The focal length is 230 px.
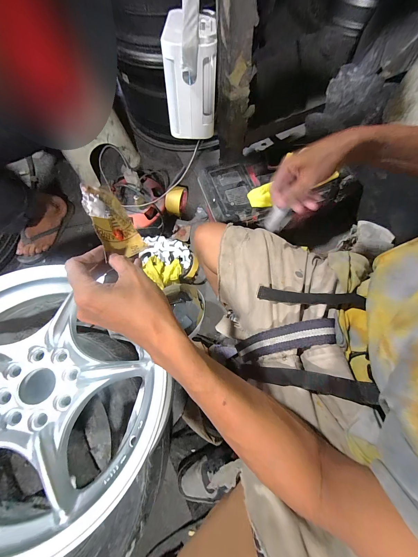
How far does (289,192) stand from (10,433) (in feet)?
1.893

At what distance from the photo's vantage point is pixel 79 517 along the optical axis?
0.971 feet

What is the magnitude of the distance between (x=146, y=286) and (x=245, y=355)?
0.908 feet

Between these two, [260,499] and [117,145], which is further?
[117,145]

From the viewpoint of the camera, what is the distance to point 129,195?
74.8 cm

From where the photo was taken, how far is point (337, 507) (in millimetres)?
204

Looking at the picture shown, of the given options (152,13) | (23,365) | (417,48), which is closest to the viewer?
(23,365)

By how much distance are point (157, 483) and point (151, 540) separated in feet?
0.829

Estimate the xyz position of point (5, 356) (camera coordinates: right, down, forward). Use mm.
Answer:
(-334, 129, 376)

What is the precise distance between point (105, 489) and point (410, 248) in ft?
1.658

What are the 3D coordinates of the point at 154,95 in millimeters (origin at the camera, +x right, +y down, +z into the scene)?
(-174, -583, 729)

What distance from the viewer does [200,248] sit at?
1.789 ft

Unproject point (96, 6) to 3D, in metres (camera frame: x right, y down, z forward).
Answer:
(-0.267, -0.646, 0.543)

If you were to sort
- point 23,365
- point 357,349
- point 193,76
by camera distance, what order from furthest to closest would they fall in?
point 193,76 → point 23,365 → point 357,349

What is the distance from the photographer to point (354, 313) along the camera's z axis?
343mm

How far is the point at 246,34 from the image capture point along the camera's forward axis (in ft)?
1.376

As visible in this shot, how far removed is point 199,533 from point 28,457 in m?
0.251

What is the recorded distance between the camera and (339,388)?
0.299m

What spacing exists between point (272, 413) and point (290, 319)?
0.550 feet

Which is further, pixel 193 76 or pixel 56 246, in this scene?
pixel 56 246

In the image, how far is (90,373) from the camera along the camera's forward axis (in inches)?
14.11

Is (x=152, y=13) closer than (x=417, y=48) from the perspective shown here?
Yes

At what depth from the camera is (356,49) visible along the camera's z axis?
898mm
